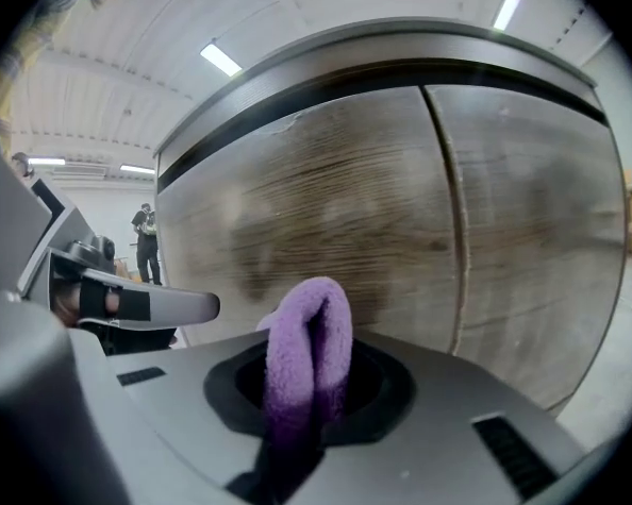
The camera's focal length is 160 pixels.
Is the spot at (369,234) farther from the camera than the spot at (255,225), or is it the other way around? Answer: the spot at (255,225)
How far into the scene is the spot at (252,255), counting from the camera? Answer: 13.7 cm
What's the length of the vector from the spot at (245,257) to the spot at (255,225)? Answer: 3.2 cm
Could you estimate how much farther the spot at (245,257) is from the camera than the spot at (398,181)? Answer: 4.6 cm
